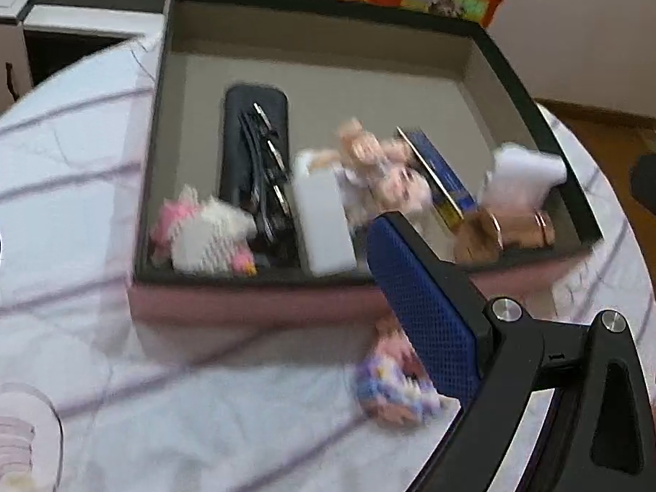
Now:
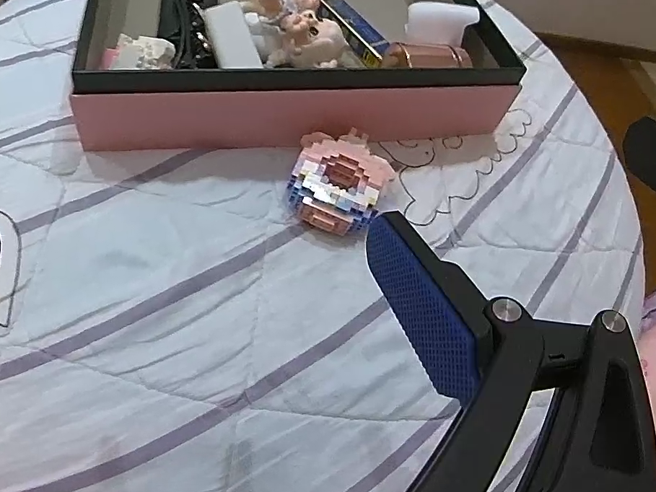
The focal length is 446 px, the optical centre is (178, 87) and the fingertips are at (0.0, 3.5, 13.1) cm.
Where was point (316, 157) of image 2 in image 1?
[394, 352]
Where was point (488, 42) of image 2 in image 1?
[570, 205]
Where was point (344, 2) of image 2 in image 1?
[424, 136]
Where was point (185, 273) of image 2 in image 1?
[244, 473]
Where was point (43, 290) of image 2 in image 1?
[89, 484]
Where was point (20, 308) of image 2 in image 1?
out of view
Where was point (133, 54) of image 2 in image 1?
[205, 231]
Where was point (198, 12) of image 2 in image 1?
[274, 157]
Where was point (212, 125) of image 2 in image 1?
[284, 311]
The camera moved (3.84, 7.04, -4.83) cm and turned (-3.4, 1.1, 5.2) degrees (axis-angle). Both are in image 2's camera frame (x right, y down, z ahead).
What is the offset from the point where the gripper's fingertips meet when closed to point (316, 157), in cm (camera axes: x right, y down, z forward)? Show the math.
Same point in image 1: (394, 352)
Lens distortion: too large to triangulate
Estimated depth ≈ 22.4 cm
Right of the camera ≈ 7.2 cm
Down from the camera ≈ 3.7 cm
From the fingertips = (right, down, depth) - fingertips = (7.2, 3.7, 22.4) - (0.0, 3.5, 13.1) = (7.2, 0.2, 9.3) cm
Between the fingers? no
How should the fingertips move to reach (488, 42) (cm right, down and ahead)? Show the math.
Same point in image 1: (570, 205)
Lens distortion: too large to triangulate
Estimated depth ≈ 26.1 cm
Right of the camera ≈ 22.1 cm
Down from the camera ≈ -3.2 cm
From the fingertips = (right, down, depth) - fingertips = (22.1, -3.2, 26.1) - (0.0, 3.5, 13.1) = (22.1, -6.7, 13.0) cm
Between the fingers? no
